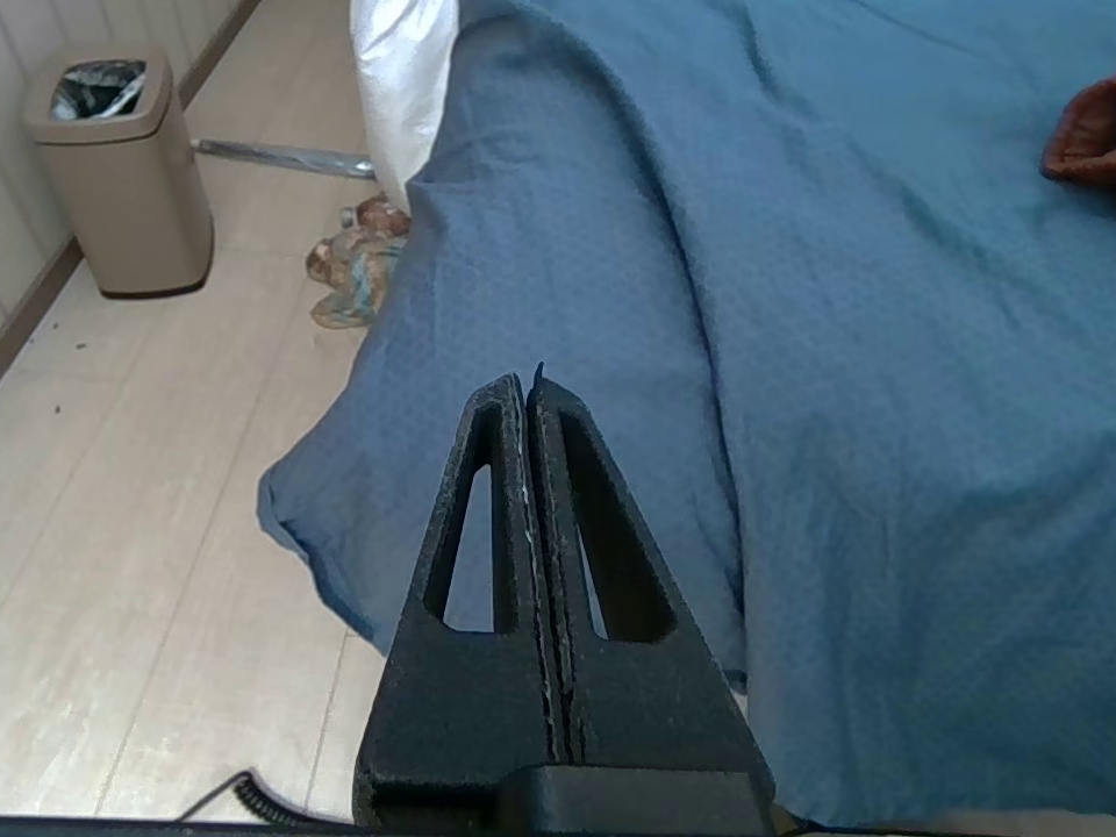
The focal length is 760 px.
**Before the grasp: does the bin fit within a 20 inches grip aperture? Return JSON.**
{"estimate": true}

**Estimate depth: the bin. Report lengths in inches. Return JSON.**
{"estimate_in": 40.8}

